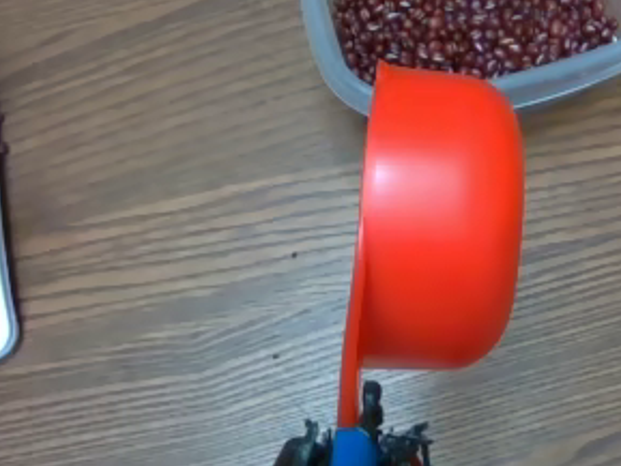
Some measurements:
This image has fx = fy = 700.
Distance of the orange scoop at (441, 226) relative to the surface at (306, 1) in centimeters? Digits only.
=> 23.5
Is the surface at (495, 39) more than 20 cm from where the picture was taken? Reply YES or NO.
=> YES
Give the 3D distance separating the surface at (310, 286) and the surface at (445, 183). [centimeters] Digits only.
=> 24.9
